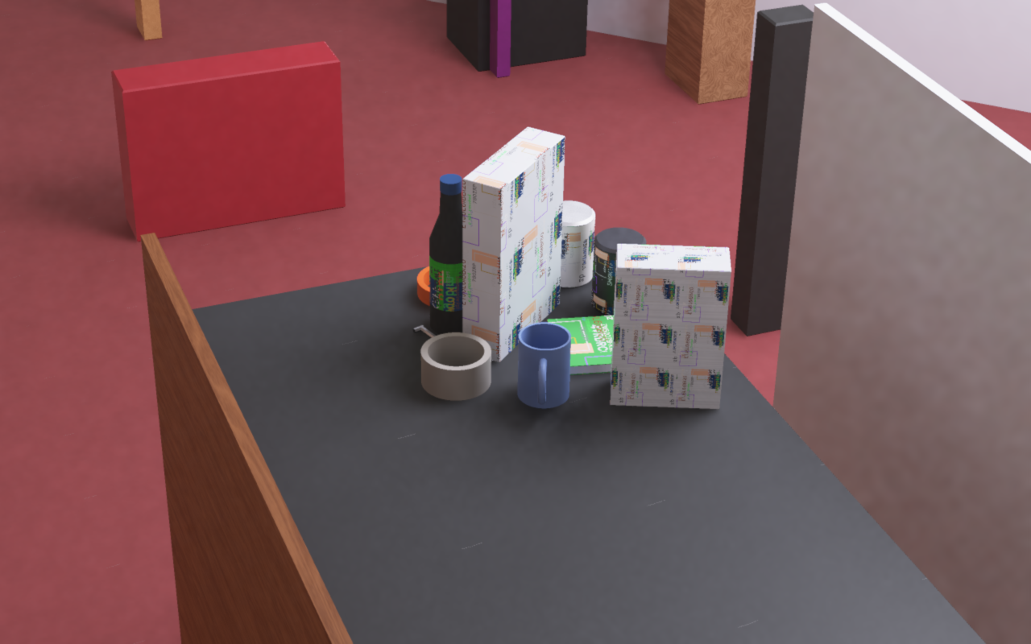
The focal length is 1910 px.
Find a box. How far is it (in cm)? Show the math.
Location: (669, 325)
Edge pixels: (666, 406), (674, 246)
Size in pixels = sqrt((674 - 666)^2 + (406 - 246)^2) = 160 px
Actual size: about 22.0 cm
Depth = focal length * actual size / size in pixels = 1910 * 22.0 / 160 = 262.6 cm
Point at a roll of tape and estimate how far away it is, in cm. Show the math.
Location: (453, 377)
Edge pixels: (421, 366), (490, 366)
Size in pixels = 490 - 421 = 69 px
Actual size: about 9.2 cm
Depth = focal length * actual size / size in pixels = 1910 * 9.2 / 69 = 254.7 cm
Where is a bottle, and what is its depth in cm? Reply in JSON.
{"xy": [447, 259], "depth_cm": 261.0}
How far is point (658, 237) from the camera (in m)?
4.514
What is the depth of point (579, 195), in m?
4.692
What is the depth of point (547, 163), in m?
2.582
